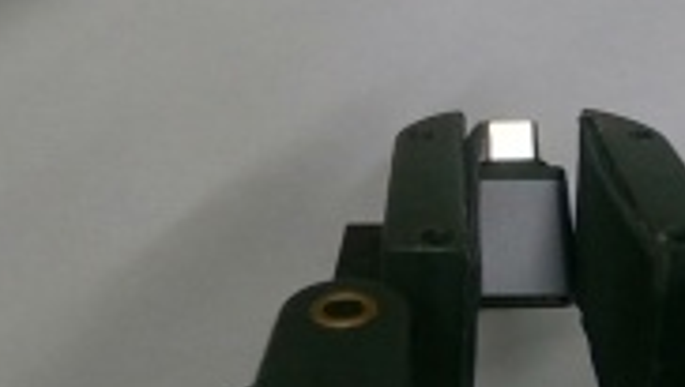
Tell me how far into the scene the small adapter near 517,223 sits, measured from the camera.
approximately 3.6 in
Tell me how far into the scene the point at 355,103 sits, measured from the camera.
approximately 5.5 in
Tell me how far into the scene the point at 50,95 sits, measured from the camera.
approximately 5.5 in
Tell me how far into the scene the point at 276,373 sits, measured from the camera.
approximately 2.5 in
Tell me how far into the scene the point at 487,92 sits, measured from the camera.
approximately 5.5 in
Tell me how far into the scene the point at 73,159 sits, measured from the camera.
approximately 5.3 in
